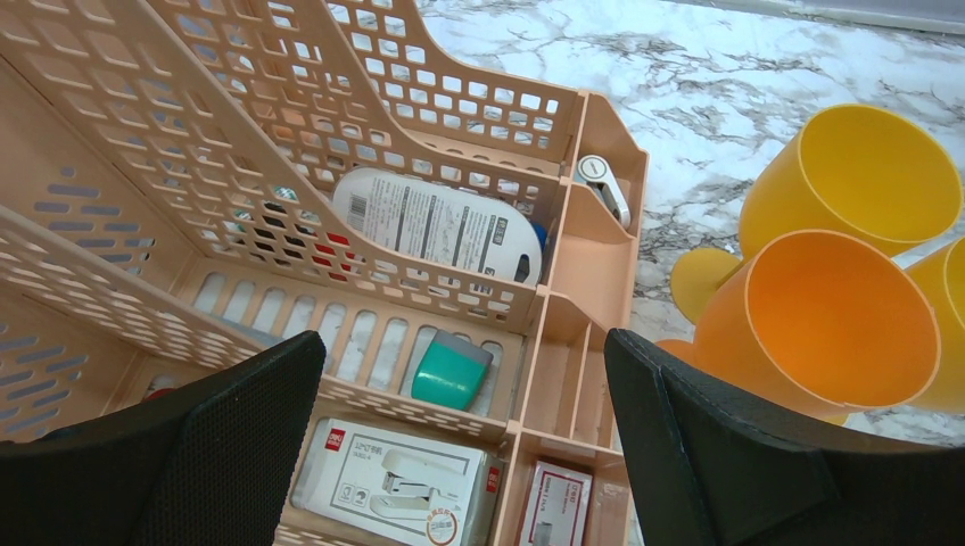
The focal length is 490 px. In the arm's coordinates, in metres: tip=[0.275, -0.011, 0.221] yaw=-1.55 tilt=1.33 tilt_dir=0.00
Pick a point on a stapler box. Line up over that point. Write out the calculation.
Stapler box: at (406, 486)
Spot straight below the gripper: (458, 421)
Offset right in the picture ≈ -0.027 m
Offset up in the picture ≈ -0.031 m
Picture right, in the arm's axes = (cos(yaw), sin(yaw)) = (cos(-1.55), sin(-1.55)) = (0.021, -1.000)
Picture up, in the arm's axes = (-sin(yaw), cos(yaw)) = (1.000, 0.021)
Move = offset right × picture right + offset up × picture up = -0.027 × (0.021, -1.000) + (-0.031) × (1.000, 0.021) = (-0.032, 0.026) m
Target = tip + move = (0.275, -0.011) + (-0.032, 0.026) = (0.243, 0.015) m
Length of the move = √((-0.032)² + 0.026²) = 0.041 m
Lined up already (within 0.02 m)? 0.041 ≥ 0.02, so no
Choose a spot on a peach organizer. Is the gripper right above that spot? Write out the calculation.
Peach organizer: at (196, 113)
Spot straight below the gripper: (458, 421)
Offset right in the picture ≈ -0.115 m
Offset up in the picture ≈ 0.108 m
Picture right, in the arm's axes = (cos(yaw), sin(yaw)) = (cos(-1.55), sin(-1.55)) = (0.021, -1.000)
Picture up, in the arm's axes = (-sin(yaw), cos(yaw)) = (1.000, 0.021)
Move = offset right × picture right + offset up × picture up = -0.115 × (0.021, -1.000) + 0.108 × (1.000, 0.021) = (0.106, 0.117) m
Target = tip + move = (0.275, -0.011) + (0.106, 0.117) = (0.381, 0.106) m
Length of the move = √(0.106² + 0.117²) = 0.158 m
Lined up (within 0.02 m)? 0.158 ≥ 0.02, so no
